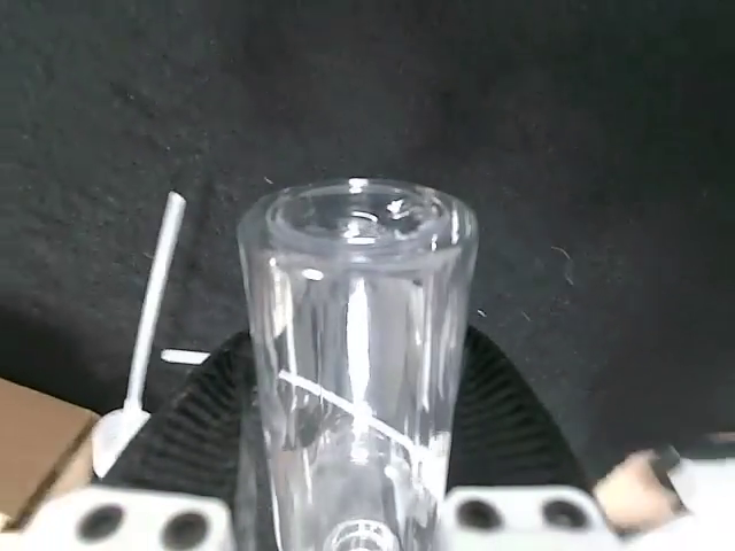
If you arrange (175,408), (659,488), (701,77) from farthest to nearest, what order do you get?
(659,488) → (701,77) → (175,408)

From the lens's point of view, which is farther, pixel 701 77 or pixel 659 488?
pixel 659 488

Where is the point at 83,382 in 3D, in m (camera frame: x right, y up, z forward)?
(-0.109, -0.044, 0.204)

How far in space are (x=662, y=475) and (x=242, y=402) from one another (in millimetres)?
175

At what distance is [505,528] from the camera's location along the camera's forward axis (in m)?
0.074

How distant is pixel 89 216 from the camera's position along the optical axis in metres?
0.170

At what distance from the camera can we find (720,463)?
187mm

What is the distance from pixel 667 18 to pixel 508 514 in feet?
0.408

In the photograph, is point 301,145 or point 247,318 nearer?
point 301,145

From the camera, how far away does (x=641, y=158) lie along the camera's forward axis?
0.479 ft

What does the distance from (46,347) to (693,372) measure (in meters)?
0.233

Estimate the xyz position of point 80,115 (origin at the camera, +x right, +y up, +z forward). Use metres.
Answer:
(-0.083, 0.046, 0.154)

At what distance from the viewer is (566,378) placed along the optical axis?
0.601 feet

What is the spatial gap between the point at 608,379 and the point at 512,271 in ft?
0.184

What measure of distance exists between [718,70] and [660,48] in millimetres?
16

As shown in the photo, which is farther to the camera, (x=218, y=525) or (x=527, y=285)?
(x=527, y=285)

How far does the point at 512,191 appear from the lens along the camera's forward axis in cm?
15.3

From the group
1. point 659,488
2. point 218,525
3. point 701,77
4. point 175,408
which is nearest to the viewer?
point 218,525

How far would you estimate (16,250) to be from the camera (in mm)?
179

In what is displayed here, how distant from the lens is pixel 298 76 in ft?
0.467

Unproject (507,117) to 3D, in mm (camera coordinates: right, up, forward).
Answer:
(40, 42, 144)

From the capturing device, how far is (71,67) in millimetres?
148

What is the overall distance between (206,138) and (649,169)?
0.127 meters
